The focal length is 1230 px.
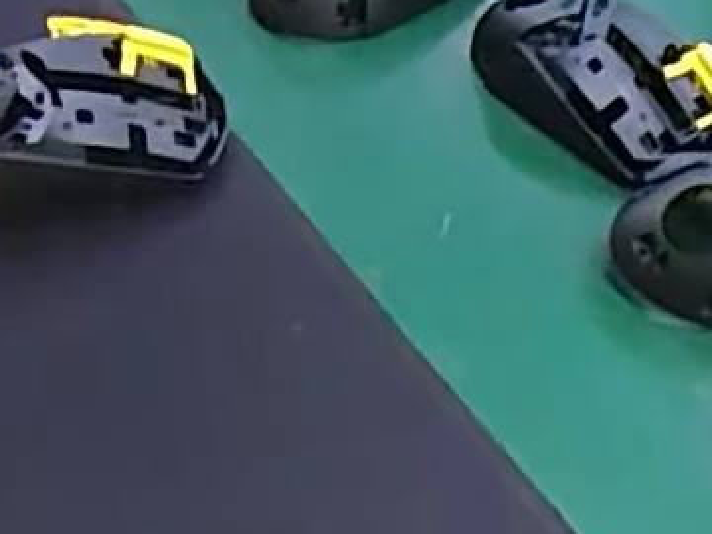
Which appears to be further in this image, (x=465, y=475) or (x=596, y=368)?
(x=596, y=368)

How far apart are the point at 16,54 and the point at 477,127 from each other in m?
0.18

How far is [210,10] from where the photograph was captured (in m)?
0.55

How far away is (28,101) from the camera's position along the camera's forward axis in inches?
17.18

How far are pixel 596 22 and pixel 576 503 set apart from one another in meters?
0.21

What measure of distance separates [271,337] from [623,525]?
0.13 meters

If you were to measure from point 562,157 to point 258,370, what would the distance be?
168 mm

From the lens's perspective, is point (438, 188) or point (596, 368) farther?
point (438, 188)

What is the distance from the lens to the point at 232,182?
0.45 m

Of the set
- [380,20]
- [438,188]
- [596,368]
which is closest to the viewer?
[596,368]

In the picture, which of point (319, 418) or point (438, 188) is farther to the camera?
point (438, 188)

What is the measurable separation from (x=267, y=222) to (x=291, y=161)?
0.06 m

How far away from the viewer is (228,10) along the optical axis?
0.55 metres

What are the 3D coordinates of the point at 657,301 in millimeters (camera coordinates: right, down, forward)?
(107, 12, 439)

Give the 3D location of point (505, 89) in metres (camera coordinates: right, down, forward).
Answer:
(0.062, -0.073, 0.512)

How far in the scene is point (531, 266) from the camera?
0.45 m

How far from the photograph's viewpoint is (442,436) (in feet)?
1.23

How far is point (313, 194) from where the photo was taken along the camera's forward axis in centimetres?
47.5

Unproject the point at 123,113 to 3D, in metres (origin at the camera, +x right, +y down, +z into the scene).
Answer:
(-0.083, -0.055, 0.441)

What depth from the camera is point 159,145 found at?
17.55 inches

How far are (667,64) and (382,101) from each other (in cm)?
11.7

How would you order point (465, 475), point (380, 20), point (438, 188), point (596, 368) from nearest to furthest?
1. point (465, 475)
2. point (596, 368)
3. point (438, 188)
4. point (380, 20)

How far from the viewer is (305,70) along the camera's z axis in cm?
53.4
